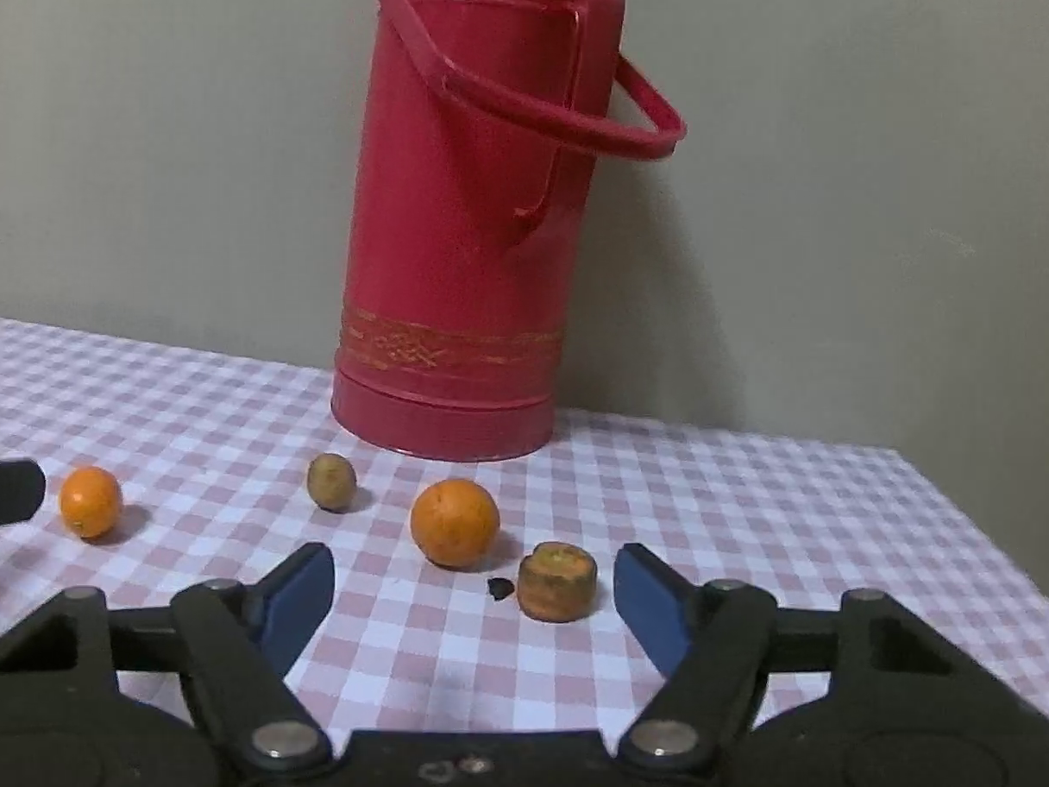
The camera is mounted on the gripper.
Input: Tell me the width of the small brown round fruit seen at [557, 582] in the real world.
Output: approx. 3.3 centimetres
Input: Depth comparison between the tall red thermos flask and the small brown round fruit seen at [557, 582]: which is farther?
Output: the tall red thermos flask
